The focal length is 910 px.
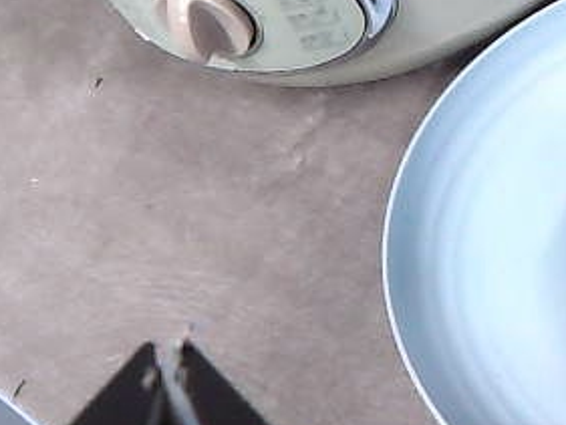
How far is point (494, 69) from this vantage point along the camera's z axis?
1.136ft

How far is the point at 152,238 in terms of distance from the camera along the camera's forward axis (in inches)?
15.77

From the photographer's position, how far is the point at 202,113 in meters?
0.42

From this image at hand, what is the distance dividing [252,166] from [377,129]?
0.06m

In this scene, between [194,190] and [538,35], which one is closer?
[538,35]

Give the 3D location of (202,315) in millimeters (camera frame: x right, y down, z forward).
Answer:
(-33, 43, 375)

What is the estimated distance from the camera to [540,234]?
0.33 m

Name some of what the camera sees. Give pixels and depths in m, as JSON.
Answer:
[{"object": "plate", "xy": [514, 234], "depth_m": 0.336}]

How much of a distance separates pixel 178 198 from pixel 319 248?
0.07m

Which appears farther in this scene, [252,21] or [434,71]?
[434,71]

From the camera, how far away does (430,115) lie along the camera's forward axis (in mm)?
342

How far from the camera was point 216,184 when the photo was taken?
0.40m

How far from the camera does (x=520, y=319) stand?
32.3 centimetres

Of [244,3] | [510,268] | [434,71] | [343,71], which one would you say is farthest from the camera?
[434,71]

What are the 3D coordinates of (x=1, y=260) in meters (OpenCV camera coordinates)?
(-0.137, 0.024, 0.431)

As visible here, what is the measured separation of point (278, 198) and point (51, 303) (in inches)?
4.61

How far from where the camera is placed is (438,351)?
0.32 metres

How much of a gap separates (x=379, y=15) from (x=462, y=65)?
0.07 m
